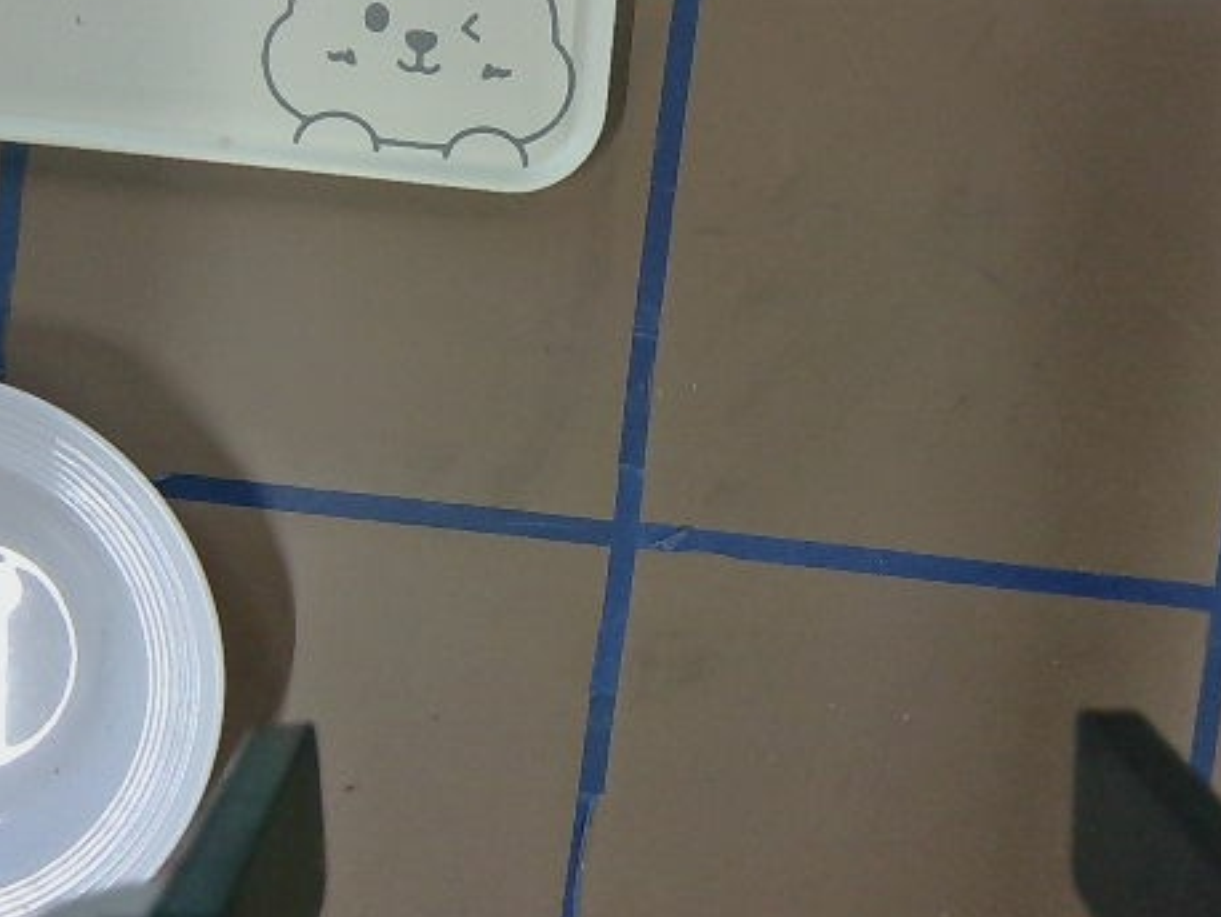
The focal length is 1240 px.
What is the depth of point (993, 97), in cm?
47.7
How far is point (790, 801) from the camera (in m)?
0.487
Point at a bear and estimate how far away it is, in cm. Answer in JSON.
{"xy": [417, 33], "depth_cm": 46.6}
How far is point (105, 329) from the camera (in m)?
0.470
